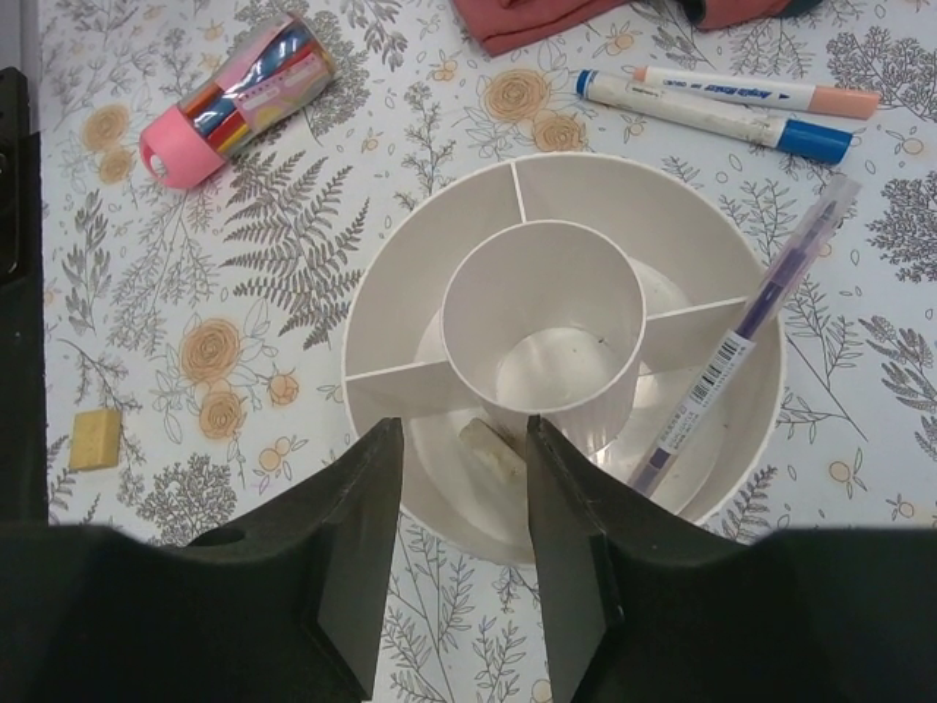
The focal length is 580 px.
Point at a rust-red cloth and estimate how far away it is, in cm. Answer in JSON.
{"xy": [505, 25], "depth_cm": 34.5}
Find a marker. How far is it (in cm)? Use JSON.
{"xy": [798, 138], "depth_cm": 28.5}
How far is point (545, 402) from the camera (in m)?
0.254
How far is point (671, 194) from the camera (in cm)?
20.6
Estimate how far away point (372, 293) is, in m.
0.223
